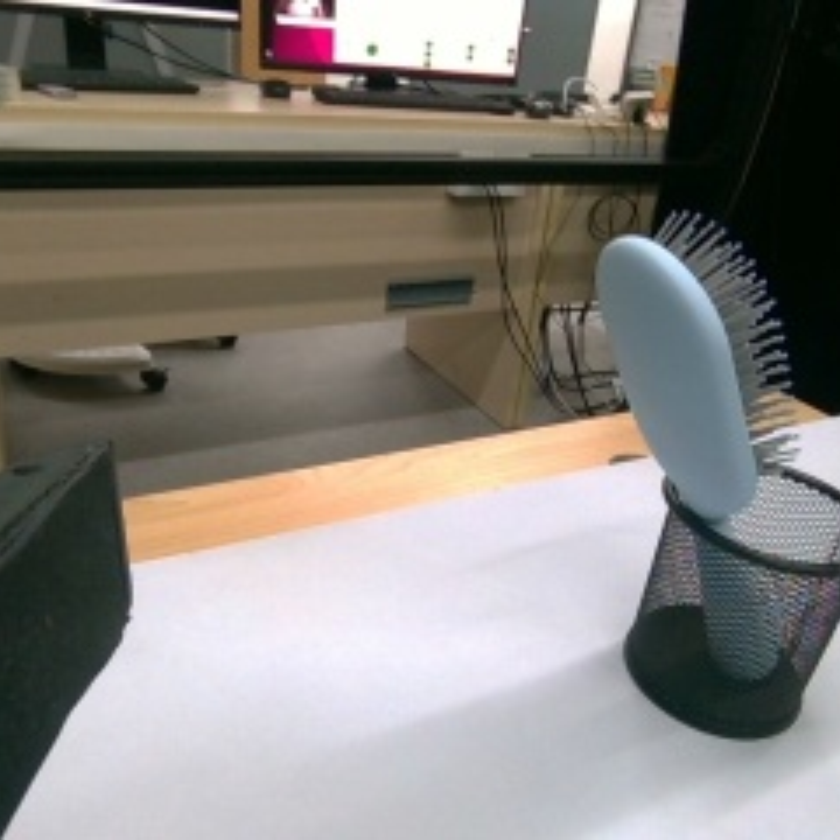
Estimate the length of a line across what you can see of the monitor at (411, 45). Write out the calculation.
Physical size ≈ 59.7 cm
Edges: (260, 45), (519, 45)
Apparent size = 519 − 260 = 259 px
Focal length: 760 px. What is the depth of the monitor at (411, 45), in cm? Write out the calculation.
Distance = focal length × physical size ÷ apparent size = 760 × 59.7 ÷ 259 = 175.2 cm
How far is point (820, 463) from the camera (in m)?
0.576
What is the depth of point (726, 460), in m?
0.270
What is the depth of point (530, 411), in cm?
188.9
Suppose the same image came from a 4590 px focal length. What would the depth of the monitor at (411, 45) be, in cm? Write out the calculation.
Distance = focal length × physical size ÷ apparent size = 4590 × 59.7 ÷ 259 = 1058.0 cm
